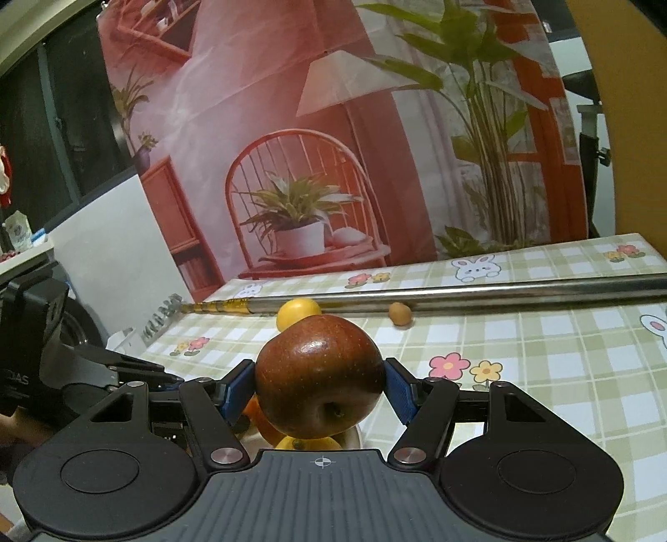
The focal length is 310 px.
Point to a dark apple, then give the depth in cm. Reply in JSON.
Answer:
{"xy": [319, 377], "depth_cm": 11.3}

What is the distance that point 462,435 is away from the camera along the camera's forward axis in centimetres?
20.5

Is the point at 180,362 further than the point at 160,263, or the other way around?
the point at 160,263

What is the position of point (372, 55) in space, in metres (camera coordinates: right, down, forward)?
(0.110, -0.499, 0.511)

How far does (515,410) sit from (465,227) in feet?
2.147

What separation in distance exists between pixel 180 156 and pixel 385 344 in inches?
32.10

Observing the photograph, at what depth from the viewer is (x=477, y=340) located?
0.295m

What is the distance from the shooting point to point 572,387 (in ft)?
0.619

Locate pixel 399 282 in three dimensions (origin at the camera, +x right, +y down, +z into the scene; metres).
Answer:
(0.124, -0.017, 0.480)

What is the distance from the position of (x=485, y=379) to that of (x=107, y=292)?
5.548ft

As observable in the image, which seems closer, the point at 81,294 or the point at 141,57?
the point at 141,57

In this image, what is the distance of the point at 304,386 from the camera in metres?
0.114

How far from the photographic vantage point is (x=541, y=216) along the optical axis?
0.541 m

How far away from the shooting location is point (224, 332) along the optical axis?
0.517 meters

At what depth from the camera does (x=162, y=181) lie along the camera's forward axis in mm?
873

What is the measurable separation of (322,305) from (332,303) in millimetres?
19

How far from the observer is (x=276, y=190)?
2.500 feet

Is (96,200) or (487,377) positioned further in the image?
(96,200)
